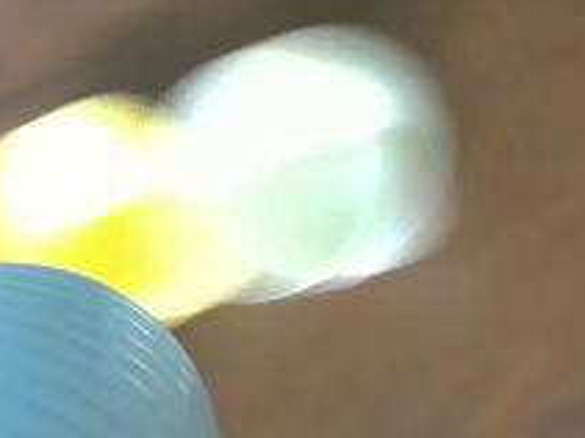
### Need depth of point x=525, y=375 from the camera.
That's 0.312 m.

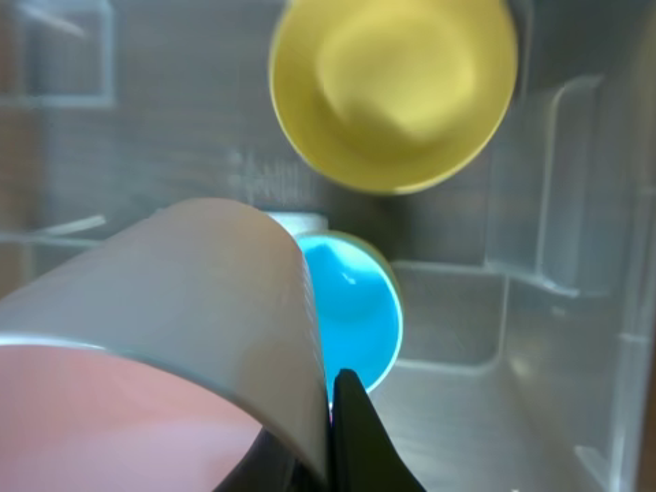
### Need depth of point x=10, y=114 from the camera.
That's 0.333 m.

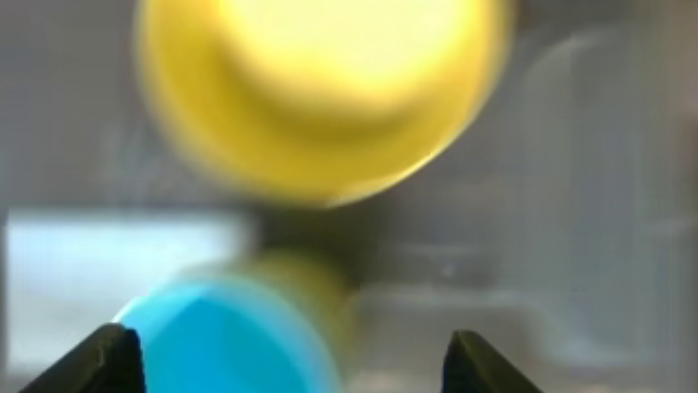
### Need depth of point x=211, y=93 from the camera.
That's 0.256 m.

